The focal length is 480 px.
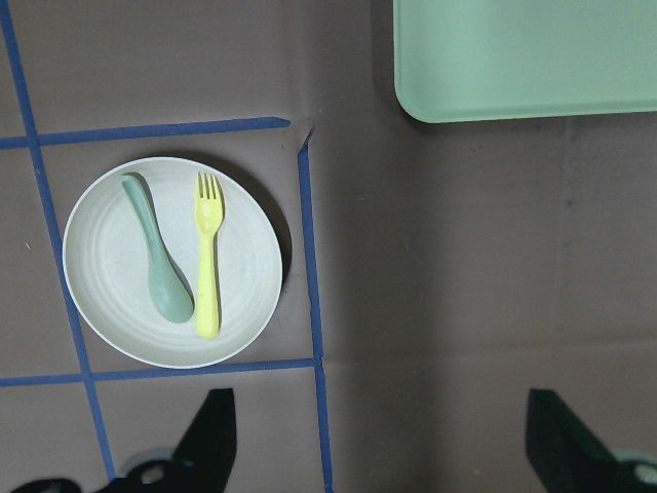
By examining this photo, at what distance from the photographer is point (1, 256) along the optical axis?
1.515ft

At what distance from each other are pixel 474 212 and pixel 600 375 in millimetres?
225

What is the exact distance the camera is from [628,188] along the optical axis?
1.464 ft

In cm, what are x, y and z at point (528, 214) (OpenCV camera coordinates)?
(18.0, -3.0, 45.2)

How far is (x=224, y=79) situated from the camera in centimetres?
41.7

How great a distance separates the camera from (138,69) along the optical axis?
1.358 ft

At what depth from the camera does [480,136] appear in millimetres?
432

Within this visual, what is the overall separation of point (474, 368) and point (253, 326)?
0.23 metres

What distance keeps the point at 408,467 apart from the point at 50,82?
51.7 centimetres

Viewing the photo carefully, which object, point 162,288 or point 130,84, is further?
point 162,288

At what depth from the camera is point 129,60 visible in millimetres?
412

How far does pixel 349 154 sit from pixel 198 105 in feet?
0.46

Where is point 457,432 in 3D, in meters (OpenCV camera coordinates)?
(0.129, 0.201, 0.515)

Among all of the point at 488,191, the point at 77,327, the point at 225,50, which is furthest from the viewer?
the point at 77,327

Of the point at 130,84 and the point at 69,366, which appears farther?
the point at 69,366

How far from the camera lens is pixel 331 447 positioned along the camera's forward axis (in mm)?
518

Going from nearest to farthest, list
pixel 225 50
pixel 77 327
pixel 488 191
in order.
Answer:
pixel 225 50
pixel 488 191
pixel 77 327

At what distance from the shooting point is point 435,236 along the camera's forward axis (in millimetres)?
457

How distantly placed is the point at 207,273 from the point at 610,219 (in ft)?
1.26

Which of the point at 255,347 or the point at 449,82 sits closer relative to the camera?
the point at 449,82

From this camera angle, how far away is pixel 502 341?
0.49 metres

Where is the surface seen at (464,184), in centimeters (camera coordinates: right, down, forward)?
(11.7, -5.7, 44.4)

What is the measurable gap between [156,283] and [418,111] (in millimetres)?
289
